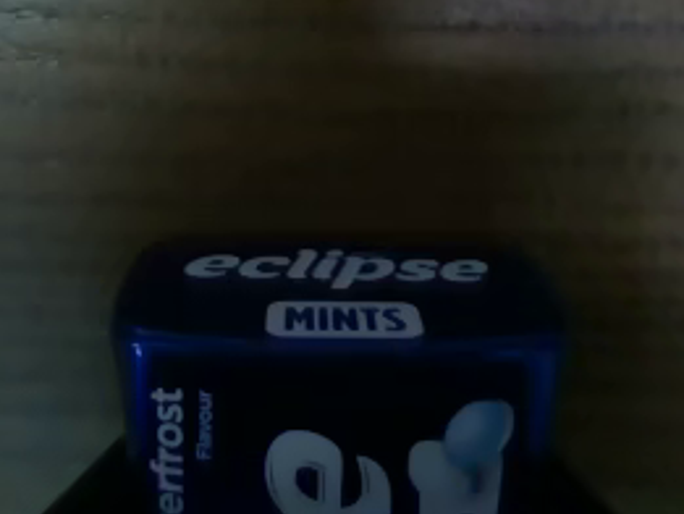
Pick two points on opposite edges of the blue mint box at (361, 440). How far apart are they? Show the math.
Physical span ~ 3.3 cm
Opposite edges: (129, 440), (549, 440)
Span in pixels = 549 - 129 = 420 px
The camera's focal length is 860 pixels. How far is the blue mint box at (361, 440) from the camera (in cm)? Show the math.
Distance from the camera = focal length * physical span / span in pixels = 860 * 3.3 / 420 = 6.8 cm
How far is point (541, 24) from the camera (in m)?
0.084
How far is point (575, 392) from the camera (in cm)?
9.5
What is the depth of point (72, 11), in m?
0.082
